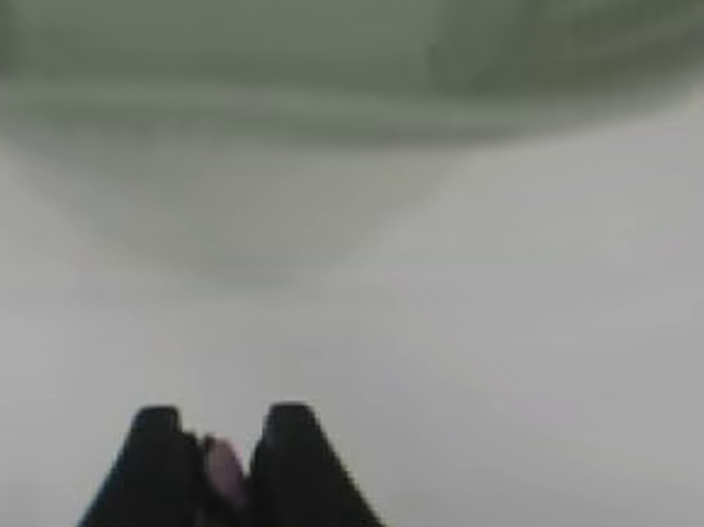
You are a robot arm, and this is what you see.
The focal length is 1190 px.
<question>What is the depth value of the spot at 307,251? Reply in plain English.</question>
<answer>The camera's distance to the spot at 307,251 comes out to 227 millimeters.</answer>
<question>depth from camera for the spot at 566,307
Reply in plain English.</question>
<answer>Judging by eye, the spot at 566,307 is 232 millimeters from the camera.</answer>
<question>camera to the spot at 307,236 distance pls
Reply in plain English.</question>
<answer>In this image, the depth of the spot at 307,236 is roughly 227 millimeters.</answer>
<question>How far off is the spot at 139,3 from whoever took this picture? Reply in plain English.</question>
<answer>Looking through the camera, the spot at 139,3 is about 223 millimeters away.</answer>
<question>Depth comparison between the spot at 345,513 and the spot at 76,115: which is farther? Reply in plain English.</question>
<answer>Given the spot at 345,513 and the spot at 76,115, the farther one from the lens is the spot at 76,115.</answer>
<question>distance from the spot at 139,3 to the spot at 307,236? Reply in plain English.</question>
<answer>The straight-line distance between the spot at 139,3 and the spot at 307,236 is 55 millimeters.</answer>
